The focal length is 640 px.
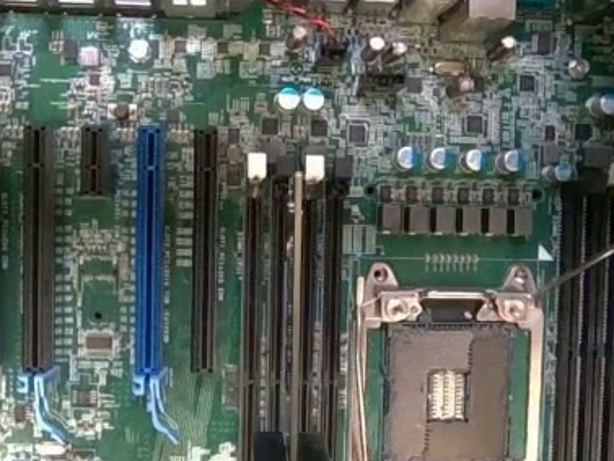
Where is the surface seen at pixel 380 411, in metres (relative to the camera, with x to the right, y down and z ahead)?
(0.028, 0.070, 0.250)

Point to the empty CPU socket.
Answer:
[450, 398]

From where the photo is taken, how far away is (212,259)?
0.766 feet

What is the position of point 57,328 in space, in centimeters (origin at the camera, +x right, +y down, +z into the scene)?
(-9.4, 3.7, 23.1)

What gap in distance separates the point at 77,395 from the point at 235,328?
65 millimetres

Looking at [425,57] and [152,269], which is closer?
[152,269]

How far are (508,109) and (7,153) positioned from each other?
0.19 m

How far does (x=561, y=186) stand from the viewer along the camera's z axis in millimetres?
262

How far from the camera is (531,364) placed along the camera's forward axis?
0.852 ft

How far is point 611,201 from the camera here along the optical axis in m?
0.26

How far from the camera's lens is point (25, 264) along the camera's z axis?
224 mm

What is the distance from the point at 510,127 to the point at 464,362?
9.3cm

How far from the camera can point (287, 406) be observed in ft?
0.79

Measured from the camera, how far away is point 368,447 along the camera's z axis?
0.25 meters

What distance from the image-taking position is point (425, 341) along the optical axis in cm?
25.2

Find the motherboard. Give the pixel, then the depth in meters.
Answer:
(95,280), 0.234 meters

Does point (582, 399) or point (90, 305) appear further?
point (582, 399)

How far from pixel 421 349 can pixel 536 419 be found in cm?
5.6

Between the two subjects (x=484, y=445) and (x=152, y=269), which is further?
(x=484, y=445)

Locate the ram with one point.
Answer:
[295,329]
